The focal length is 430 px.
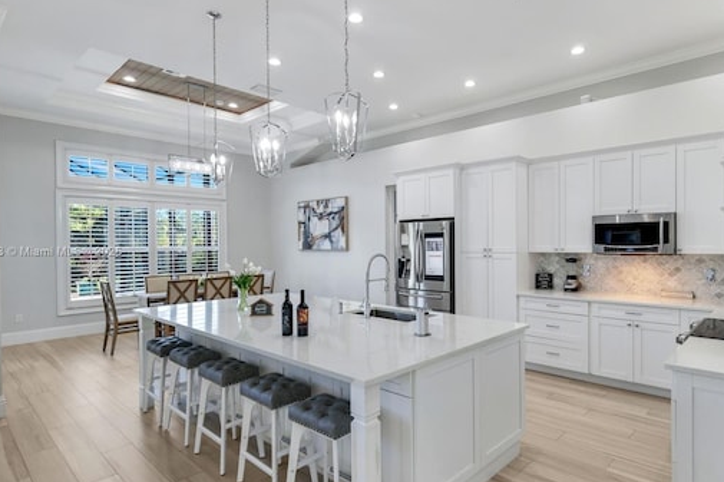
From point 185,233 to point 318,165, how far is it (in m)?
2.62

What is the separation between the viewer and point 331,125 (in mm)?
2946

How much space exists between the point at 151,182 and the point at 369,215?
370 centimetres

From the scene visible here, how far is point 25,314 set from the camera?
6333mm

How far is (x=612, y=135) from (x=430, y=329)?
3.24m

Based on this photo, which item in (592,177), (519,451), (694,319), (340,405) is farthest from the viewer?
(592,177)

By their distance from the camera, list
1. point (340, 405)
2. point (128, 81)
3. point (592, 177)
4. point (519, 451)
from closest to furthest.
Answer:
point (340, 405) → point (519, 451) → point (592, 177) → point (128, 81)

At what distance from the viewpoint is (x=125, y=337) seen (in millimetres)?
6641

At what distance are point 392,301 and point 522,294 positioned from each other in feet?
6.82

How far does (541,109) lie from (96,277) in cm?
683

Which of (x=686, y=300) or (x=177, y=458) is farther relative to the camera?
(x=686, y=300)

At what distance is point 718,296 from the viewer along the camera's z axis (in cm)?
369

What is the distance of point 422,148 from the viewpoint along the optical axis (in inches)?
236

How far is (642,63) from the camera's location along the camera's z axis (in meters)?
4.21

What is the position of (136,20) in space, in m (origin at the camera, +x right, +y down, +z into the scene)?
(-1.86, -1.84, 3.80)

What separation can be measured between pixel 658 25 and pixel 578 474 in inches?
144

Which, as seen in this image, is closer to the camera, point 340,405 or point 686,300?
point 340,405

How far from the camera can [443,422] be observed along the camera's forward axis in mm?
2159

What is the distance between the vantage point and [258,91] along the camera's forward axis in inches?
211

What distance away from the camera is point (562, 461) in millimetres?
2640

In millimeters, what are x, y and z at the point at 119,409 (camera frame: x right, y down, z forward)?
(-2051, 1445, 3802)

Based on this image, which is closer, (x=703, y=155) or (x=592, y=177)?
(x=703, y=155)

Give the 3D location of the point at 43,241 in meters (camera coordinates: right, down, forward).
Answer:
(-4.48, 0.02, 6.47)
